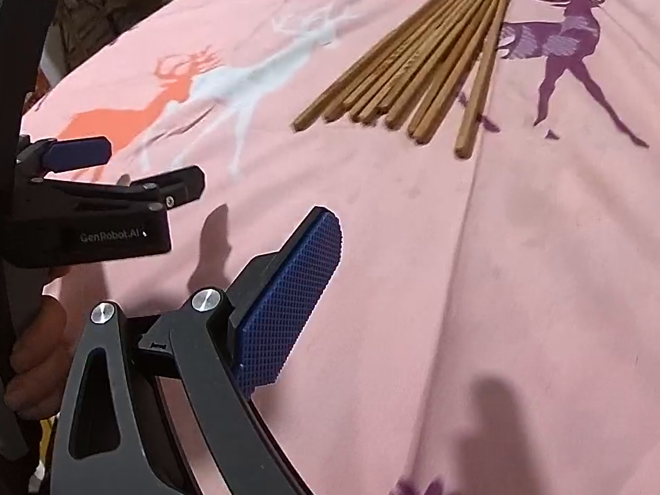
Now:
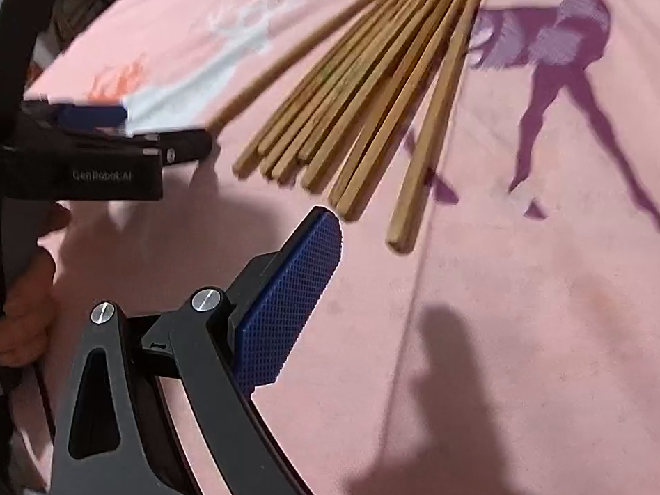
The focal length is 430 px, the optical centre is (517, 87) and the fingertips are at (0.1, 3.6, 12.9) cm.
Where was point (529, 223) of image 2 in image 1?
[549, 141]
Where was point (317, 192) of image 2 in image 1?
[395, 128]
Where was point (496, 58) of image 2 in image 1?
[519, 52]
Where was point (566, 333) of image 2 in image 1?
[577, 196]
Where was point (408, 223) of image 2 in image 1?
[468, 139]
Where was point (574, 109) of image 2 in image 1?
[575, 80]
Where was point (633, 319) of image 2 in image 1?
[621, 190]
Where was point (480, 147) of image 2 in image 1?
[512, 101]
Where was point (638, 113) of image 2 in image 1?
[619, 83]
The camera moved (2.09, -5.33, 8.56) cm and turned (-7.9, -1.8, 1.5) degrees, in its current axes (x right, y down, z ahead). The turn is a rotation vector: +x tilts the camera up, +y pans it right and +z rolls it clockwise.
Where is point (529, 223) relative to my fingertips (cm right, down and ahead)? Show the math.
Same point in image 1: (549, 141)
Lens distortion: small
With the camera's turn undone = (549, 141) rotated by (7.9, 1.8, -1.5) degrees = (563, 80)
Parallax in y = 80 − 223 = -143 px
Pixels from centre = 80 − 87 = -7 px
Depth = (focal length × move down − pixels from centre × move ahead) / parallax = (430 × (-5.33) − (-7) × 8.56) / (-143) = (-2291.9 − (-59.92)) / (-143) = -2231.98 / (-143) = 15.6 cm
Right of the camera ≈ 0.4 cm
Down from the camera ≈ 5.1 cm
From the fingertips = (right, down, depth) − fingertips = (0.4, 5.1, 15.6) − (0.1, 3.6, 12.9) = (0.3, 1.5, 2.7) cm
Is that point where the fingertips would close? no
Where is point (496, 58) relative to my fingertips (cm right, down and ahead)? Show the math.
Same point in image 1: (519, 52)
Lens distortion: small
With the camera's turn undone = (519, 52) rotated by (7.9, 1.8, -1.5) degrees = (531, -9)
Parallax in y = -9 − 58 = -67 px
Pixels from centre = -9 − 87 = -96 px
Depth = (focal length × move down − pixels from centre × move ahead) / parallax = (430 × (-5.33) − (-96) × 8.56) / (-67) = (-2291.9 − (-821.76)) / (-67) = -1470.14 / (-67) = 21.9 cm
Right of the camera = (x − centre x) × depth / focal length = (496 − 517) × 21.9 / 430 = -1.1 cm
Down from the camera = (y − centre y) × depth / focal length = (58 − 87) × 21.9 / 430 = -1.5 cm
From the fingertips = (right, down, depth) − fingertips = (-1.1, -1.5, 21.9) − (0.1, 3.6, 12.9) = (-1.2, -5.1, 9.0) cm
Is that point where the fingertips would close? no
